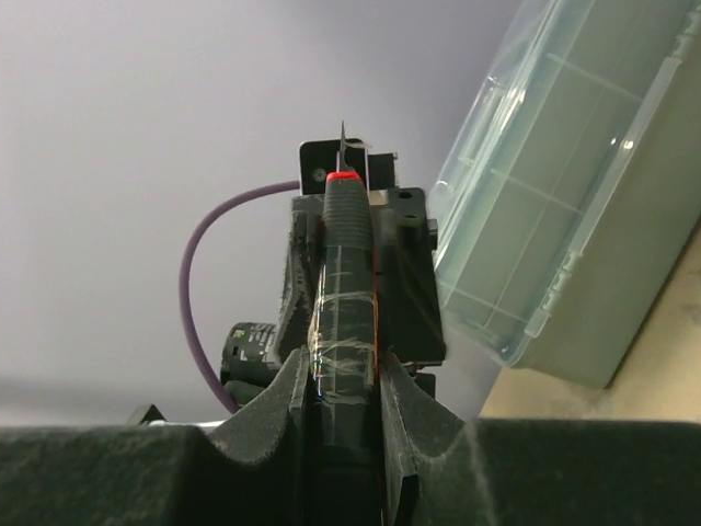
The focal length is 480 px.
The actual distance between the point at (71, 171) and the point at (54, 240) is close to 10.3 centimeters.
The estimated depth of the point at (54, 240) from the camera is 68.3 centimeters.
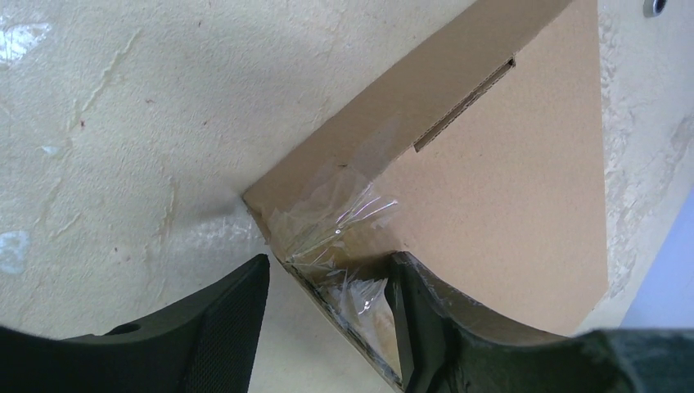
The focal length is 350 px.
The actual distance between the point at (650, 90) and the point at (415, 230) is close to 37.4 centimeters.
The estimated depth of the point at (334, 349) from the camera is 23.9 centimeters.
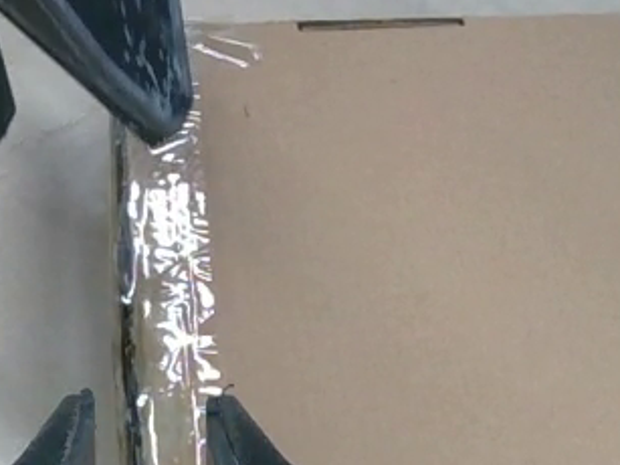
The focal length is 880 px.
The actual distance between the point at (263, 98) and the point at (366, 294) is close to 7.7 centimeters.
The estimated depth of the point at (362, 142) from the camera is 29.3 centimeters.
